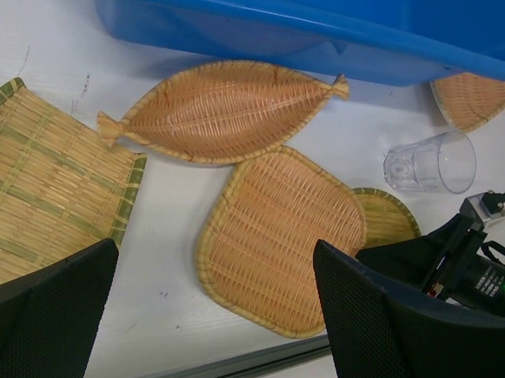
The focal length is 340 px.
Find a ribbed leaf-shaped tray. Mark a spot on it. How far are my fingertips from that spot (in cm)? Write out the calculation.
Where the fingertips would meet: at (212, 244), depth ≈ 14.9 cm
Ribbed leaf-shaped tray: at (222, 111), depth ≈ 38.2 cm
Forward = object depth - fingertip depth = 38.2 - 14.9 = 23.3 cm
Right of the fingertips ≈ 0.2 cm
Down from the fingertips ≈ -12.3 cm
Straight-line distance = sqrt(forward^2 + right^2 + down^2) = sqrt(23.3^2 + 0.2^2 + (-12.3)^2) = 26.3 cm
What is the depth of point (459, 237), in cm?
36.6
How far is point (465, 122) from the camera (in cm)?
55.7
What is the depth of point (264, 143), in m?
0.386
